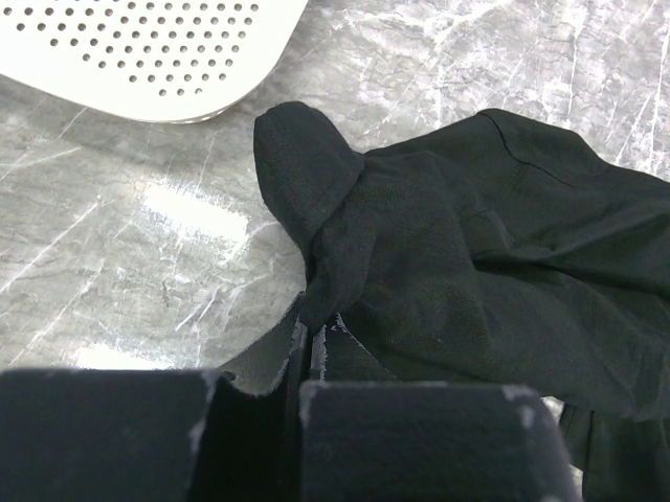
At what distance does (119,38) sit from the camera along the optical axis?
0.928ft

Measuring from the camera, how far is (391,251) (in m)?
0.261

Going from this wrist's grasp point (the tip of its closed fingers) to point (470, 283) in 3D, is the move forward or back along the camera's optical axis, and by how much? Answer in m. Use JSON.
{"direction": "forward", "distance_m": 0.122}

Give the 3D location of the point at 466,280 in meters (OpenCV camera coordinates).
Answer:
(0.087, 0.018, 0.269)

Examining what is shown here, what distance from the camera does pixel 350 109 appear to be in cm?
32.4

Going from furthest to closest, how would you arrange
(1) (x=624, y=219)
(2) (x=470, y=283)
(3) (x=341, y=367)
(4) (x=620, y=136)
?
(4) (x=620, y=136)
(1) (x=624, y=219)
(2) (x=470, y=283)
(3) (x=341, y=367)

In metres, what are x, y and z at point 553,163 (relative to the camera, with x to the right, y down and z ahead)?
(0.182, -0.075, 0.337)

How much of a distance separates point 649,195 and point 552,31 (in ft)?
0.558

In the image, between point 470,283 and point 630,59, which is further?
point 630,59

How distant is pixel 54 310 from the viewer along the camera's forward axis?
27.2cm

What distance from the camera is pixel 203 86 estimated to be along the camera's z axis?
0.294m

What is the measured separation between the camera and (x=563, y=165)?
0.339m

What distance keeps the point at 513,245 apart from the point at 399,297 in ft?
0.372

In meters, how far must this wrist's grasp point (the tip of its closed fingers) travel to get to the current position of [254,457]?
0.094

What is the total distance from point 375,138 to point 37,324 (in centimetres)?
27.6

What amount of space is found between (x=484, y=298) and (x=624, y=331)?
0.407 feet

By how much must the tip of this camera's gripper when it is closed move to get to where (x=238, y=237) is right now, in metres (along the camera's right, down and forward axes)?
(-0.064, -0.029, 0.151)

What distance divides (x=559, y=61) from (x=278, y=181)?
32.5cm

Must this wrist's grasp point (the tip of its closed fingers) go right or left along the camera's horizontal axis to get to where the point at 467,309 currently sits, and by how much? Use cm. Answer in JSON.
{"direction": "right", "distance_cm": 9.3}

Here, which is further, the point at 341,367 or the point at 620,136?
the point at 620,136

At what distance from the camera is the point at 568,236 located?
0.313 meters

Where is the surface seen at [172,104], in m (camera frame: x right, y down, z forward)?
(-0.084, -0.078, 0.212)

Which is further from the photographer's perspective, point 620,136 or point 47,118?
point 620,136

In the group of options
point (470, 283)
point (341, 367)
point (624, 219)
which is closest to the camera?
point (341, 367)

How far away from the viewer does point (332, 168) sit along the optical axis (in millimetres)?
211

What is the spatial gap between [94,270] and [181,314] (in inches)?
2.57

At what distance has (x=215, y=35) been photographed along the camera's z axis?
29.7 centimetres
